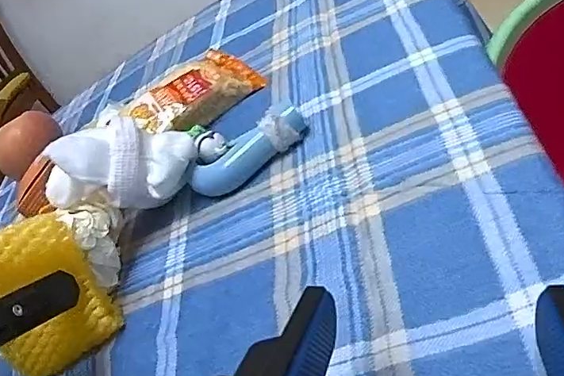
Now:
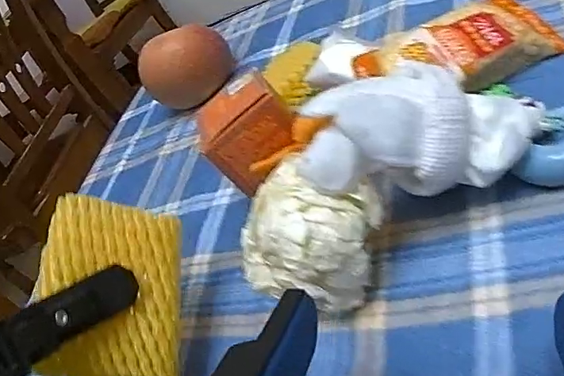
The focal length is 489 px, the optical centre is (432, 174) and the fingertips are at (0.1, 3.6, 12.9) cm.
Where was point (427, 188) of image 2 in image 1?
[116, 200]
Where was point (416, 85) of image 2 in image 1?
[105, 136]
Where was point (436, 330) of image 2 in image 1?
[144, 312]
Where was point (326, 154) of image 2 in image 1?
[55, 181]
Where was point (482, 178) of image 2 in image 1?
[158, 192]
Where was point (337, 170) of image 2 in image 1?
[61, 190]
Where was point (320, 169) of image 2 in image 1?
[52, 192]
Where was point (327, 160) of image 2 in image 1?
[55, 185]
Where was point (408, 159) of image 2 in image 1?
[99, 178]
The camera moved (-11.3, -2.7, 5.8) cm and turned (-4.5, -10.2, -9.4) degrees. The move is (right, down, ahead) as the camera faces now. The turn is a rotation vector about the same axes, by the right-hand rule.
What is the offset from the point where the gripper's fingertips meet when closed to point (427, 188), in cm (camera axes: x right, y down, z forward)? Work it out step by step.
Same point in image 1: (116, 200)
Lens distortion: too large to triangulate
Depth ≈ 17.5 cm
Right of the camera = (x - centre x) × depth / focal length = (427 - 432) × 17.5 / 489 = -0.2 cm
Down from the camera = (y - centre y) × depth / focal length = (188 - 174) × 17.5 / 489 = 0.5 cm
Offset = (right, down, depth) - fingertips = (-0.2, 0.5, 17.5) - (0.1, 3.6, 12.9) = (-0.3, -3.1, 4.6) cm
Between the fingers? no
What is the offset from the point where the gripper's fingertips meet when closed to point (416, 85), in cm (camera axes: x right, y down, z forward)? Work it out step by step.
Same point in image 1: (105, 136)
Lens distortion: too large to triangulate
Depth ≈ 16.9 cm
Right of the camera = (x - centre x) × depth / focal length = (416 - 432) × 16.9 / 489 = -0.6 cm
Down from the camera = (y - centre y) × depth / focal length = (85 - 174) × 16.9 / 489 = -3.1 cm
Offset = (right, down, depth) - fingertips = (-0.6, -3.1, 16.9) - (0.1, 3.6, 12.9) = (-0.7, -6.7, 4.0) cm
Between the fingers? no
